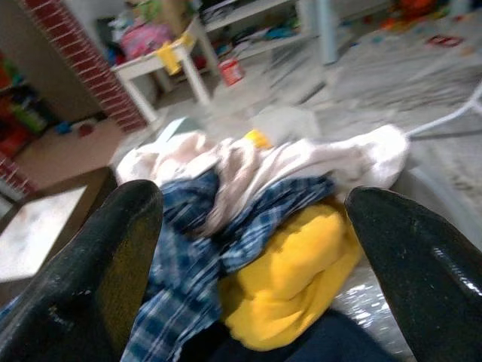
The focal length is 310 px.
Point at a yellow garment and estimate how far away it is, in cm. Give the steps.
Position in the image: (280, 293)
Edge pixels: (266, 248), (323, 311)
Size in the image = sqrt((323 - 266)^2 + (311 - 248)^2) = 85 px
True size: about 6.5 cm
Depth = focal length * true size / size in the image = 310 * 6.5 / 85 = 23.7 cm
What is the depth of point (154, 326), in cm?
19.5
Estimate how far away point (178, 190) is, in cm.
23.8
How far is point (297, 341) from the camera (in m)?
0.231
